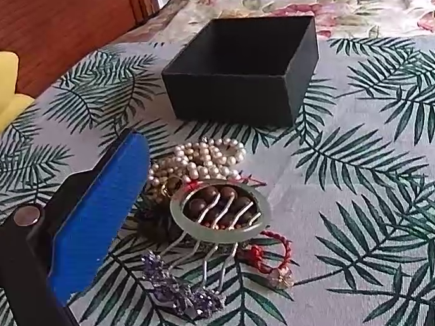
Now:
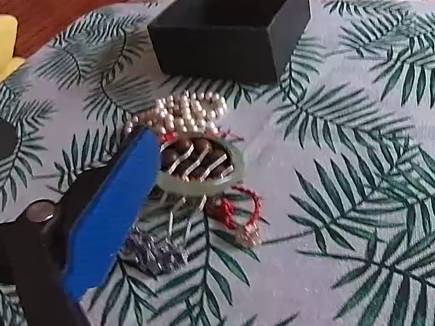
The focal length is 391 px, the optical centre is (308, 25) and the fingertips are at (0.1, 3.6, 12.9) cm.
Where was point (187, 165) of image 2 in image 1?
[216, 213]
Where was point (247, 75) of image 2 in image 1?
[263, 120]
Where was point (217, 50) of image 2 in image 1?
[232, 96]
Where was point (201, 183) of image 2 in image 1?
[230, 231]
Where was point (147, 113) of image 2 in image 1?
[167, 160]
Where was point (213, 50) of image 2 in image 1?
[228, 96]
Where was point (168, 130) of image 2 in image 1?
[192, 178]
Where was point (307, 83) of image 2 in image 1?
[322, 126]
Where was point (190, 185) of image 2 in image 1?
[221, 233]
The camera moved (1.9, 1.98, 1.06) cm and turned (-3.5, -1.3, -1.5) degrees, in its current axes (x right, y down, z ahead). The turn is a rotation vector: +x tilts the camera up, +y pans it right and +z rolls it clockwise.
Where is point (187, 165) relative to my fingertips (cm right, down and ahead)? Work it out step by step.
In image 1: (216, 213)
Lens distortion: large, but it mostly cancels out here
With the camera's turn undone = (216, 213) rotated by (3.5, 1.3, 1.5) degrees = (223, 181)
Shift in x = 223 − 187 = 36 px
Pixels from centre = 223 − 308 = -85 px
Depth = (focal length × move right − pixels from centre × move ahead) / shift = (391 × 1.9 − (-85) × 1.06) / 36 = (742.9 − (-90.1)) / 36 = 833 / 36 = 23.1 cm
Right of the camera ≈ -7.7 cm
Down from the camera ≈ 9.0 cm
Offset = (right, down, depth) − fingertips = (-7.7, 9.0, 23.1) − (0.1, 3.6, 12.9) = (-7.8, 5.4, 10.2) cm
Between the fingers? no
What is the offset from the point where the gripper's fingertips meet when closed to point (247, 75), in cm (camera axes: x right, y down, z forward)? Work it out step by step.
In image 1: (263, 120)
Lens distortion: small
With the camera's turn undone = (263, 120) rotated by (3.5, 1.3, 1.5) degrees = (270, 94)
Shift in x = 270 − 247 = 23 px
Pixels from centre = 270 − 308 = -38 px
Depth = (focal length × move right − pixels from centre × move ahead) / shift = (391 × 1.9 − (-38) × 1.06) / 23 = (742.9 − (-40.28)) / 23 = 783.18 / 23 = 34.1 cm
Right of the camera ≈ -5.3 cm
Down from the camera ≈ 4.5 cm
Offset = (right, down, depth) − fingertips = (-5.3, 4.5, 34.1) − (0.1, 3.6, 12.9) = (-5.4, 0.9, 21.2) cm
Between the fingers? no
